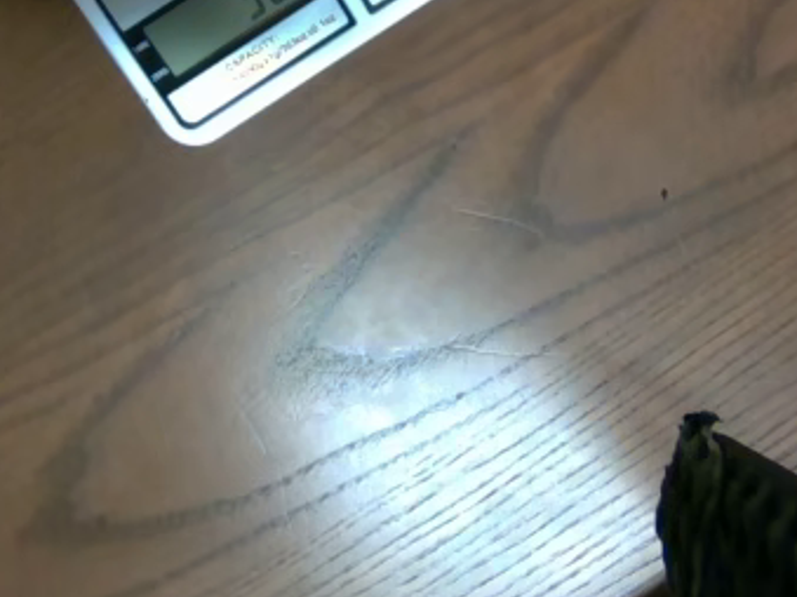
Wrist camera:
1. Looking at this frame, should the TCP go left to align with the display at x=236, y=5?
yes
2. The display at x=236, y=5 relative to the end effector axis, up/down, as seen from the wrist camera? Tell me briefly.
Shift 2.1 cm up to line up.
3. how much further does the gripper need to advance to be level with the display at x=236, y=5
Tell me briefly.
It's 18.0 cm.
